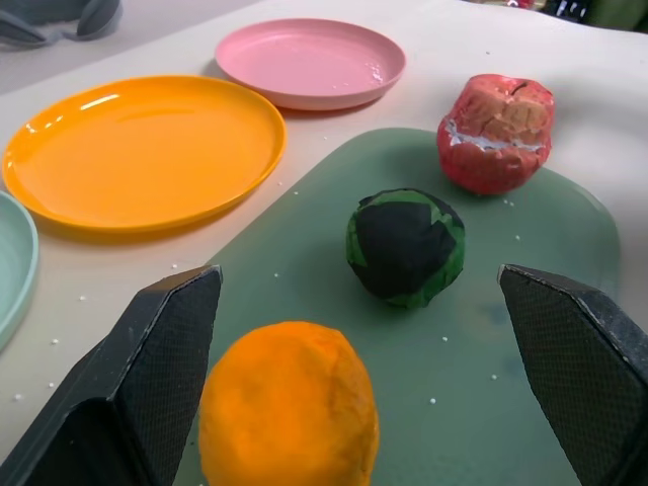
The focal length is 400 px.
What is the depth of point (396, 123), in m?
0.359
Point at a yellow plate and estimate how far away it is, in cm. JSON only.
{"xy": [140, 154], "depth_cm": 30.7}
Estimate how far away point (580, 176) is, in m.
0.306
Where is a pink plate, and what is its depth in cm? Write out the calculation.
Location: (305, 63)
Edge pixels: (220, 64), (404, 64)
Size in the image = 404 − 220 = 184 px
Real size ≈ 18.7 cm
Distance = focal length × real size ÷ size in the image = 400 × 18.7 ÷ 184 = 40.7 cm
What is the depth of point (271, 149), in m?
0.308
